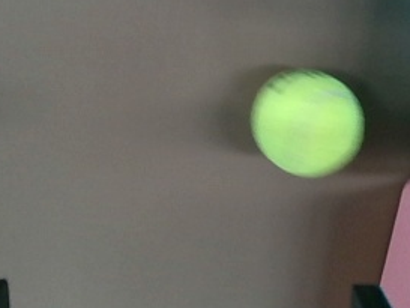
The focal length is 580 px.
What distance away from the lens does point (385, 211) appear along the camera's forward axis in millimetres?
452

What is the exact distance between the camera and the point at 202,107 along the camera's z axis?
15.68 inches

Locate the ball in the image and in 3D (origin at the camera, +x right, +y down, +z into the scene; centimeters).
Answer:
(307, 121), at (6.3, -2.1, 35.4)

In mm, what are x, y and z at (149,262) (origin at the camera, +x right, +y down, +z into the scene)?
(-42, 81, 457)

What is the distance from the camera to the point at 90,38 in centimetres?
37.0

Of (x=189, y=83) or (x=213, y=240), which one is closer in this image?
(x=189, y=83)

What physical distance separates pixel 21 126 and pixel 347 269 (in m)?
0.275

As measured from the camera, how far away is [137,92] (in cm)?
39.0

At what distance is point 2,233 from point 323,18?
0.275m

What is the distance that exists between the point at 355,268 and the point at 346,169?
9.3 cm

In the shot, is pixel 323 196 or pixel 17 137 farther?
pixel 323 196

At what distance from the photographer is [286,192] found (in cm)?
43.7

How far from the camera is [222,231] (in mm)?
449

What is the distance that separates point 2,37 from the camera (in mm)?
365

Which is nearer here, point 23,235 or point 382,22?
point 382,22

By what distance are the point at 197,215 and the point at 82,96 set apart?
124mm

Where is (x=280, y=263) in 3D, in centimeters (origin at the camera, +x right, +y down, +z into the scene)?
(5.9, 8.5, 46.8)

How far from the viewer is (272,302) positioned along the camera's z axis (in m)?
0.486
